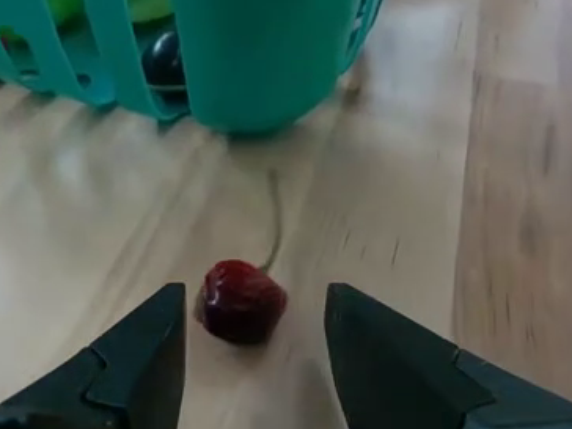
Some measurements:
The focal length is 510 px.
Q: does the teal basket at (183, 13) exceed 90 mm in distance from the camera
A: Yes
Q: does the small dark red cherry at (239, 307) exceed 50 mm in distance from the camera
A: Yes
Q: does the surface at (131, 285) exceed 89 mm in distance from the camera
A: Yes
Q: does the surface at (264, 183) exceed 300 mm in distance from the camera
A: No
Q: does the surface at (569, 46) exceed 100 mm in distance from the camera
A: Yes
Q: does the surface at (38, 212) exceed 83 mm in distance from the camera
A: Yes
Q: Please report the distance between the lens and the surface at (522, 332). (in millimetres)
A: 129 mm
Q: i need the depth for the surface at (82, 245)
(in millimetres)
A: 140 mm
